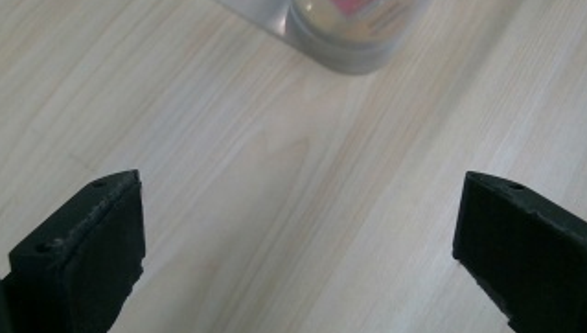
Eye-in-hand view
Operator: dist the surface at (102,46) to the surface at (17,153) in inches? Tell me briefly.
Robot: approx 3.0 inches
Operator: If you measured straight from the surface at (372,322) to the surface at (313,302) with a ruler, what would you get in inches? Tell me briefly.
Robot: approx 1.2 inches
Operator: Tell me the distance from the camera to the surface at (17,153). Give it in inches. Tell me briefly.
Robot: The depth is 7.9 inches.
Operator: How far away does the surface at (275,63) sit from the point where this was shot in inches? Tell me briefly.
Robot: Estimated at 9.0 inches.
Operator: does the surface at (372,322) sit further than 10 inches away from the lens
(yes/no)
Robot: No.
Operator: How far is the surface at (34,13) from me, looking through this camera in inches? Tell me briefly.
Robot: The depth is 8.9 inches.
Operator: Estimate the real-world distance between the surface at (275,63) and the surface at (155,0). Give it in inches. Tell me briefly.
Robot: It's about 3.3 inches.
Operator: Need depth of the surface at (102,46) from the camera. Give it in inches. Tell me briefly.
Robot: The camera is 8.8 inches from the surface at (102,46).
